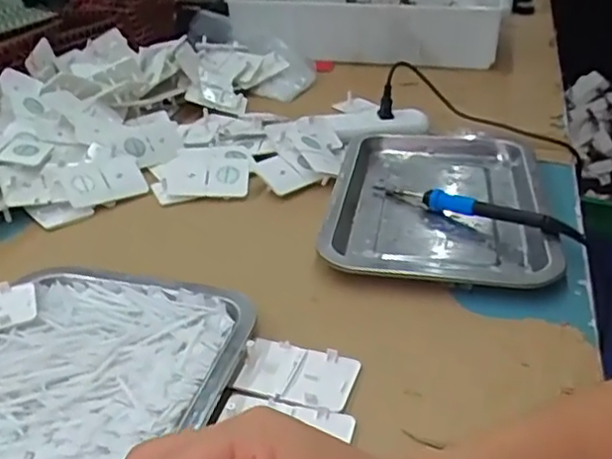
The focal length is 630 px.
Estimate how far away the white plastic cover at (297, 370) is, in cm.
43.7
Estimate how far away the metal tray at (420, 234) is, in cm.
64.9
